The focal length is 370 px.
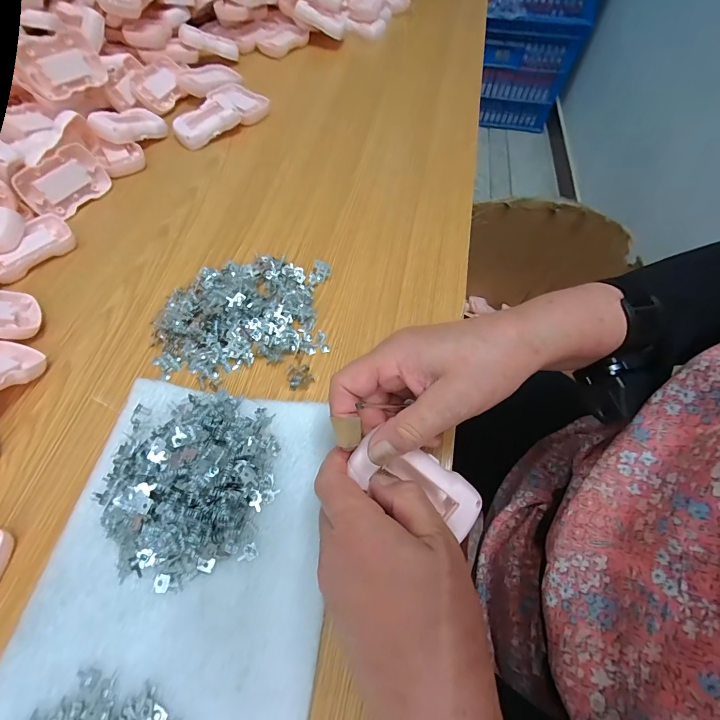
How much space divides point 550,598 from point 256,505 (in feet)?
0.691

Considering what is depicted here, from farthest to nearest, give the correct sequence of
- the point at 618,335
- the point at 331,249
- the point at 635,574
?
the point at 331,249 > the point at 618,335 > the point at 635,574

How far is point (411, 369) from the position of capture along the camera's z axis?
220mm

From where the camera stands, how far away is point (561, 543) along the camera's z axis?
255 mm

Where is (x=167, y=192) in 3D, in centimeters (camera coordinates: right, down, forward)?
(-24.0, -20.9, 45.7)

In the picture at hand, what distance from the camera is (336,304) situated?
0.369 metres

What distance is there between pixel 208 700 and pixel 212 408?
17.9 cm

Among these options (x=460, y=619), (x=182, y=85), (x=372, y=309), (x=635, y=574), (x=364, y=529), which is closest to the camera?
(x=460, y=619)

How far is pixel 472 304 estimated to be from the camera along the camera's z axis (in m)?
1.242

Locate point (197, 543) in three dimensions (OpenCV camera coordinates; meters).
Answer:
(-0.105, 0.119, 0.237)

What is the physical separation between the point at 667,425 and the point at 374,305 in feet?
0.801

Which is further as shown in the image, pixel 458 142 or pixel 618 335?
pixel 458 142

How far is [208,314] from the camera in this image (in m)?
0.337

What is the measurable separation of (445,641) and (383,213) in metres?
0.416

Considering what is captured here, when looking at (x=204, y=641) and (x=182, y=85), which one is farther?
(x=182, y=85)

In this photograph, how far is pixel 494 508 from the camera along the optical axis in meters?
0.377

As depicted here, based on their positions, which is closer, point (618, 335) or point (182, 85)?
point (618, 335)

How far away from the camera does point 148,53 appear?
21.91 inches

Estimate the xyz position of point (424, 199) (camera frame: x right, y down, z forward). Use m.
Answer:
(0.079, -0.199, 0.458)

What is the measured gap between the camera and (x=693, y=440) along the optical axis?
222 millimetres

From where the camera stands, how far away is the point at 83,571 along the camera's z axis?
0.241 metres

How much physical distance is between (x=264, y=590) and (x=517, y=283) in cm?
115.8

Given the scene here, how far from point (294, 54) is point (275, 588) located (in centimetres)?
80.1
